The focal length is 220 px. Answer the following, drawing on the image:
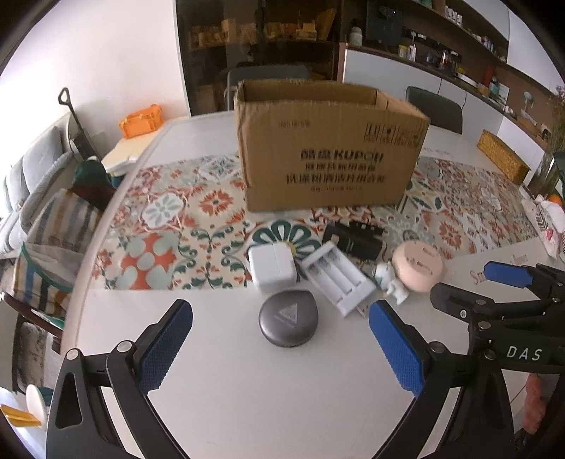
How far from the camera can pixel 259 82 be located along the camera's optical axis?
10.52 inches

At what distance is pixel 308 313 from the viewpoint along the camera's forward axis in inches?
7.36

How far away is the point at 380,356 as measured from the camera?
18.0cm

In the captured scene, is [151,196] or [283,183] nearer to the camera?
[283,183]

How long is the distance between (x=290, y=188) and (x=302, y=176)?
0.076 feet

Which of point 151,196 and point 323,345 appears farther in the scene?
point 151,196

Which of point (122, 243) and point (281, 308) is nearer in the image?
point (281, 308)

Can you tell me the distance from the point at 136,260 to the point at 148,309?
0.079m

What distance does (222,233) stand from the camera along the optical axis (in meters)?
0.279

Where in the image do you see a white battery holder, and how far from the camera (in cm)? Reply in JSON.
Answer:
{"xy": [335, 275], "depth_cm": 22.8}

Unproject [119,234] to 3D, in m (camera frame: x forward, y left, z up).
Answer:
(0.279, 0.258, 0.009)

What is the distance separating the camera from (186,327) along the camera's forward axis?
0.318ft

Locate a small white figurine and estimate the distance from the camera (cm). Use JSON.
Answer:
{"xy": [392, 286], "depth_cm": 20.6}

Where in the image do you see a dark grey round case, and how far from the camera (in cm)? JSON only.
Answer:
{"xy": [288, 323], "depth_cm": 18.1}

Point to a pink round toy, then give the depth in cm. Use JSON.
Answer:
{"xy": [418, 270], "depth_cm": 19.9}

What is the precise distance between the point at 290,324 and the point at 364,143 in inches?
8.18

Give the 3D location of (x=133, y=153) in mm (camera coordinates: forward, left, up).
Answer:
(977, 854, 502)

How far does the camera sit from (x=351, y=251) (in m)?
0.250

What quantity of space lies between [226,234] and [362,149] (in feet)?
0.654

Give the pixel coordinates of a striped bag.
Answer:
[53, 232]

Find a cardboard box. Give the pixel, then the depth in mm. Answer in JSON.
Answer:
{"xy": [328, 148], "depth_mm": 223}

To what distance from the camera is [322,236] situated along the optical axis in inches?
10.83

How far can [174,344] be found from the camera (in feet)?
0.271
